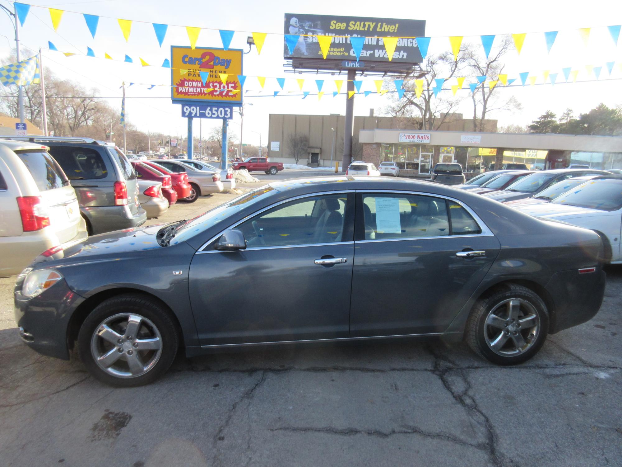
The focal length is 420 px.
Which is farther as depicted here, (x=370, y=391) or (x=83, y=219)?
(x=83, y=219)

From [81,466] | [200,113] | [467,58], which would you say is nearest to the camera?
[81,466]

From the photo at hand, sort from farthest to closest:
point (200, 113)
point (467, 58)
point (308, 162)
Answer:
point (308, 162), point (467, 58), point (200, 113)

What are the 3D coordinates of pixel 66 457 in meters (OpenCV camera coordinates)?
(-1.43, 1.31, 2.46)

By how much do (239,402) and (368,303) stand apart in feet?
3.99

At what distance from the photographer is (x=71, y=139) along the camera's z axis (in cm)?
686

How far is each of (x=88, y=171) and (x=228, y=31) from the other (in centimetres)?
574

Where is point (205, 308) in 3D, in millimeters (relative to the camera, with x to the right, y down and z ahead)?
(-801, 568, 3176)

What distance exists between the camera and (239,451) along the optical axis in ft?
8.30

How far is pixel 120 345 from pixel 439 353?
272 cm

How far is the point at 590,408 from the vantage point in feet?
9.87

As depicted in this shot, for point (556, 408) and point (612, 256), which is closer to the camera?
point (556, 408)

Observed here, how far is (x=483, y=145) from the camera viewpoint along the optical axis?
40.9 meters

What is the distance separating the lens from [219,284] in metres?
3.17

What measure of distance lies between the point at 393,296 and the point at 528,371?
4.42 feet

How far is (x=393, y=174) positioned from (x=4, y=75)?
28.8 m

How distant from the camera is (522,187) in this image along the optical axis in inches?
419

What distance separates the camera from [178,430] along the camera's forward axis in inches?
107

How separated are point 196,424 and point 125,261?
1277 millimetres

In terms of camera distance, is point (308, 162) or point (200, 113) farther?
point (308, 162)

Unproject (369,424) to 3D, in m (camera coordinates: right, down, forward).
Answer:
(0.39, 1.27, 2.80)

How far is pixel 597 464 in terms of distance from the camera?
244 cm

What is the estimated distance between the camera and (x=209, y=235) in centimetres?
327
